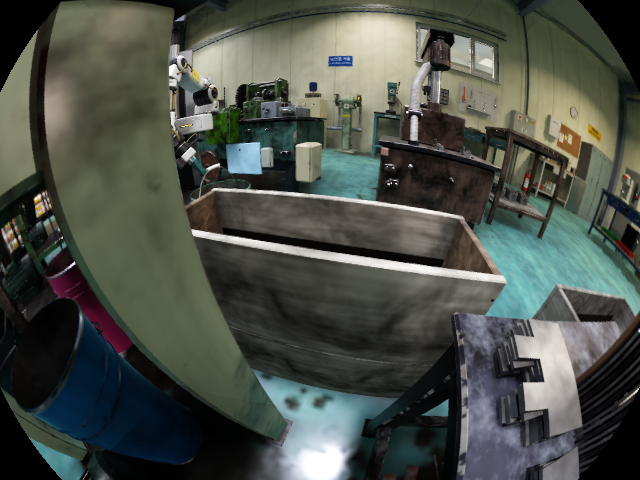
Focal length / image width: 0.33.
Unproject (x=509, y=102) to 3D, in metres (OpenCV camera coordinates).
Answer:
(3.827, -2.777, 2.391)

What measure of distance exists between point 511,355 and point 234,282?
341 millimetres

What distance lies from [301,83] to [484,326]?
492.9 cm

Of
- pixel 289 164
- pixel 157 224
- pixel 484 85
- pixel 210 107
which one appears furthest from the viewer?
pixel 484 85

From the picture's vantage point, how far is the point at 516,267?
883mm

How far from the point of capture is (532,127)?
2.29 meters

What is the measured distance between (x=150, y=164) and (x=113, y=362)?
1.086 ft

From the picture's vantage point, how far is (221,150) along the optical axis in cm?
154.5

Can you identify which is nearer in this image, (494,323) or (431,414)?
(494,323)

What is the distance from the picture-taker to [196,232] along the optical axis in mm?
281

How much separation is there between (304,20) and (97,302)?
5469 millimetres

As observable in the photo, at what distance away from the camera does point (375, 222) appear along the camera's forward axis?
1.310ft

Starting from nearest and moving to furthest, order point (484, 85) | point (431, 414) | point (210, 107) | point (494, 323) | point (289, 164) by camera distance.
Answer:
point (494, 323)
point (431, 414)
point (210, 107)
point (289, 164)
point (484, 85)

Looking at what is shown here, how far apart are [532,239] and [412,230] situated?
72.48 inches

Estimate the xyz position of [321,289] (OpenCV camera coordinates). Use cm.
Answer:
(0.2, 6.3, 26.5)

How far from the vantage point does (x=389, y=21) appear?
2.40 meters

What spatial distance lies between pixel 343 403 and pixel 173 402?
41.3cm

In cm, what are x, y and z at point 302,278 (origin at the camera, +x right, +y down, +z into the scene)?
(-2.2, 4.8, 26.3)

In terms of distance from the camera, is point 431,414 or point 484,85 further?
point 484,85

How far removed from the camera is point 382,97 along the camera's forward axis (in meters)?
3.38

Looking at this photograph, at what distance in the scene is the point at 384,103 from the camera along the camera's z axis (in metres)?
3.43

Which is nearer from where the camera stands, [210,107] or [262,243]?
[262,243]

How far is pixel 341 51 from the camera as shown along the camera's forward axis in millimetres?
3064
